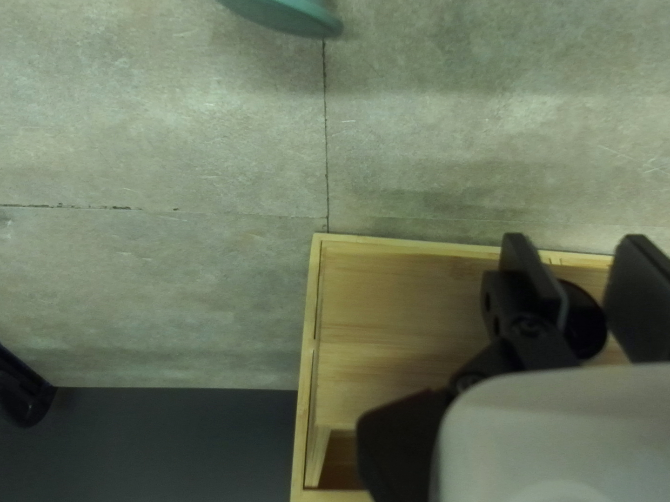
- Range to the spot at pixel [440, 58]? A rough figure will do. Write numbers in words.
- twenty-three centimetres
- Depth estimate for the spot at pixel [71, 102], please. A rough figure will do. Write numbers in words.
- twenty-six centimetres
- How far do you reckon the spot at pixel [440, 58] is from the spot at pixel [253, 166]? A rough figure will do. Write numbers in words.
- twelve centimetres
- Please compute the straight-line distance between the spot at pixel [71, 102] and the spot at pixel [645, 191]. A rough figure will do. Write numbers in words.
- thirty-two centimetres
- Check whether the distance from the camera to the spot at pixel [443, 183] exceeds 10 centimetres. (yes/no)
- yes
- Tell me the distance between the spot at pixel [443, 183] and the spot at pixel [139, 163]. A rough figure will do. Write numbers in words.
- seventeen centimetres
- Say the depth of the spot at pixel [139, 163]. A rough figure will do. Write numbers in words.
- twenty-nine centimetres
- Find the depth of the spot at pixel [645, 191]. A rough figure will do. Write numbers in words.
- twenty-nine centimetres
